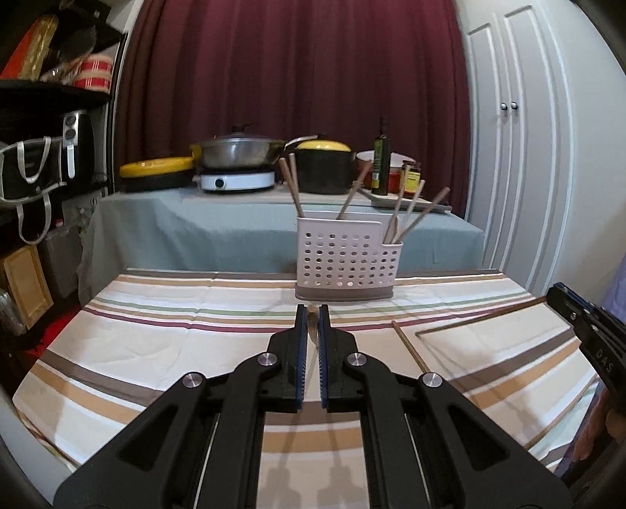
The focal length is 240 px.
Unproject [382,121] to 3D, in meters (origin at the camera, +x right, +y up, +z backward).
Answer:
(0.226, 0.430, -0.682)

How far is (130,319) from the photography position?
1.028 feet

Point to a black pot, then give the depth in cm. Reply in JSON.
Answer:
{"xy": [322, 168], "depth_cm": 71.4}

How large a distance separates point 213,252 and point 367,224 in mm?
419

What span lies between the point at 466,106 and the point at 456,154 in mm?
271

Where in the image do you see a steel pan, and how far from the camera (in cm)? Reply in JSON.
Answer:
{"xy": [238, 150], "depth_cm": 61.8}

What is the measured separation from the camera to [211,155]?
0.619m

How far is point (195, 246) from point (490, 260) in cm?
120.0

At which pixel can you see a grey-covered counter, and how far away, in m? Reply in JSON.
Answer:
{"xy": [195, 227], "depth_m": 0.581}

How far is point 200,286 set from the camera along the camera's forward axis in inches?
17.35

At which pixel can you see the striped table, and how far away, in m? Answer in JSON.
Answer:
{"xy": [156, 340], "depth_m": 0.283}

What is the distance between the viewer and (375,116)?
99.3 cm

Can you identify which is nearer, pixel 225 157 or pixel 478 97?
pixel 225 157

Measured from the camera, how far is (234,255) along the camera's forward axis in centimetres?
60.7

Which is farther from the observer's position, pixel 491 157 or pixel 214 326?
pixel 491 157

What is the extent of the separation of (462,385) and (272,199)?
0.634m

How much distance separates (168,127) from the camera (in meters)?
0.899

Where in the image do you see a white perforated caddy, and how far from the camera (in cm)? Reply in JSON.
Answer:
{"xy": [348, 262], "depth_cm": 40.1}

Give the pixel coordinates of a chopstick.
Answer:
[312,327]

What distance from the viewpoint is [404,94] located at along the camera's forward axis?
3.035ft

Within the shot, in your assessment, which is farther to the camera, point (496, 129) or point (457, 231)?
point (496, 129)

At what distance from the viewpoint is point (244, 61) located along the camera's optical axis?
83.5 centimetres

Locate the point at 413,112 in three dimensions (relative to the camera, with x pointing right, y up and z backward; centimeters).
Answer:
(49.3, 68.9, -96.4)
